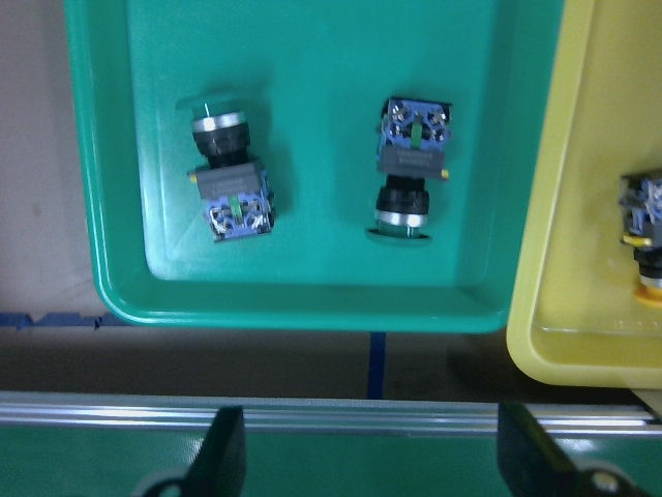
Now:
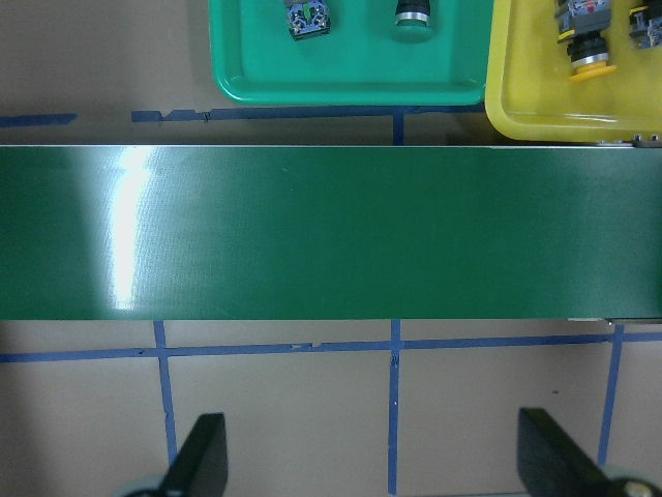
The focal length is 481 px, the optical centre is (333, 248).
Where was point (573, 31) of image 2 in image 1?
[649, 241]
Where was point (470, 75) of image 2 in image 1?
[486, 276]
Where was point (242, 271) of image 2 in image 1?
out of view
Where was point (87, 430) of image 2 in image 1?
out of view
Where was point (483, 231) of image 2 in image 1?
out of view
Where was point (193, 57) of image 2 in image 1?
[74, 244]
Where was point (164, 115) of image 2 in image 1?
[36, 319]
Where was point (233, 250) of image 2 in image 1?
out of view
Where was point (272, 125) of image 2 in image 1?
[194, 336]
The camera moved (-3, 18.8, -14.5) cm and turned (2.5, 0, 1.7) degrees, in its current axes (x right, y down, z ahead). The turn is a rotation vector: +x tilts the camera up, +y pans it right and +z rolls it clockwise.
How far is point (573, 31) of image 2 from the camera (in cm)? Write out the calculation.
Same point in image 1: (649, 241)
Lens distortion: small
Corrected for the turn = (649, 241) rotated by (-2.5, 0, -1.7) degrees = (649, 253)
Shift in y = 253 - 31 = 222 px
Pixels from centre = 253 - 248 = 5 px
Depth = (focal length * move down - pixels from centre * move ahead) / shift = (481 * 18.8 - 5 * (-14.5)) / 222 = (9042.8 - (-72.5)) / 222 = 9115.3 / 222 = 41.1 cm
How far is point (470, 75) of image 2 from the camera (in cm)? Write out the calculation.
Same point in image 1: (486, 276)
Lens distortion: small
Corrected for the turn = (486, 276) rotated by (-2.5, 0, -1.7) degrees = (488, 293)
Shift in y = 293 - 75 = 218 px
Pixels from centre = 293 - 248 = 45 px
Depth = (focal length * move down - pixels from centre * move ahead) / shift = (481 * 18.8 - 45 * (-14.5)) / 218 = (9042.8 - (-652.5)) / 218 = 9695.3 / 218 = 44.5 cm
